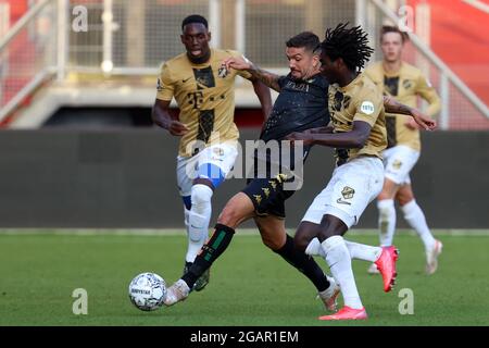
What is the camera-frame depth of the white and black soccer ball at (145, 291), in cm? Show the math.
Opposite edges: (147, 271), (147, 311)
Physical size across the view: about 29.5 cm
Size in the image = 311 - 271 = 40 px
Focal length: about 1300 px
Distance from the camera = focal length * physical size / size in the image = 1300 * 29.5 / 40 = 958.8 cm
